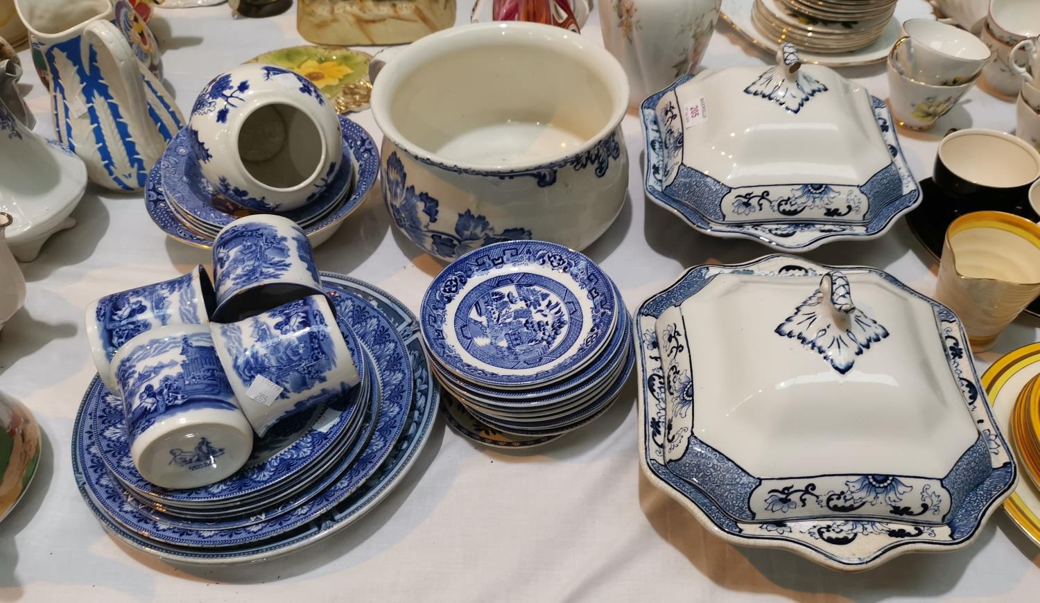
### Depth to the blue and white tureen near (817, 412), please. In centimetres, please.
Approximately 62.9 centimetres

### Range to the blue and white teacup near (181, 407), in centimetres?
Approximately 61.8 centimetres

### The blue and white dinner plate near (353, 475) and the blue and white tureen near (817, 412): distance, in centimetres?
Approximately 30.1 centimetres

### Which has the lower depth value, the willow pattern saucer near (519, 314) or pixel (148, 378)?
Pixel (148, 378)

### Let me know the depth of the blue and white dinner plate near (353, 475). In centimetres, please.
Approximately 66.5 centimetres

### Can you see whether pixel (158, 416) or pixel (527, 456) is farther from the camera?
Pixel (527, 456)

